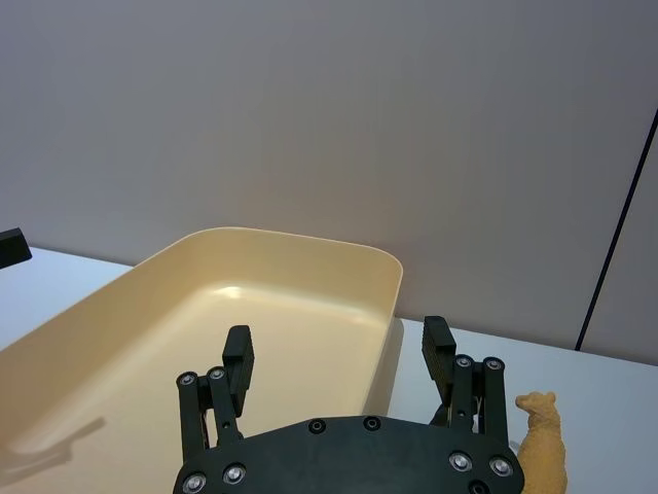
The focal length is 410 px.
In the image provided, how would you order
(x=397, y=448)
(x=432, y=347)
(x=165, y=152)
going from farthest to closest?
(x=165, y=152)
(x=432, y=347)
(x=397, y=448)

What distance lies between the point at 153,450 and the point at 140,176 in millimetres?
315

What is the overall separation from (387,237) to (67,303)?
0.382 meters

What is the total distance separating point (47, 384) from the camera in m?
0.310

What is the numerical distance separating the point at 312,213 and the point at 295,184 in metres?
0.036

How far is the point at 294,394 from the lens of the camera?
0.358 m

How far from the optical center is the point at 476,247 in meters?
0.415

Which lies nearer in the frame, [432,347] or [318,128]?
[432,347]

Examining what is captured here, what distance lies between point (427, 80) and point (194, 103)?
242mm

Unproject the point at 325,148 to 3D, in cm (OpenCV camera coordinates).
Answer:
(-0.6, -10.1, 41.4)

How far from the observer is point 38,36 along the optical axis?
0.441 metres

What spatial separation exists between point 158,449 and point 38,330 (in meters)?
0.128

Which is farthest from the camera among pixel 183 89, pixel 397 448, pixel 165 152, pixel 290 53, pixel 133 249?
pixel 133 249

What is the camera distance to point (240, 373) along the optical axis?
0.514 ft

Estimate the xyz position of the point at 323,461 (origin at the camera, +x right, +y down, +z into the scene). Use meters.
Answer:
(-0.002, 0.056, 0.105)

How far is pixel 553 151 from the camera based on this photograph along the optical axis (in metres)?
0.362

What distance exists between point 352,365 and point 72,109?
0.434 m

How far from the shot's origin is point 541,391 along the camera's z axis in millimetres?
372

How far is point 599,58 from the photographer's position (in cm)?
32.6

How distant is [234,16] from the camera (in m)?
0.383

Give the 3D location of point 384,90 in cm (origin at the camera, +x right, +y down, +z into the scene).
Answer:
(4.9, -14.7, 37.7)

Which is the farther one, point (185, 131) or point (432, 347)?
point (185, 131)

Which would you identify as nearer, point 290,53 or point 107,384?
point 107,384
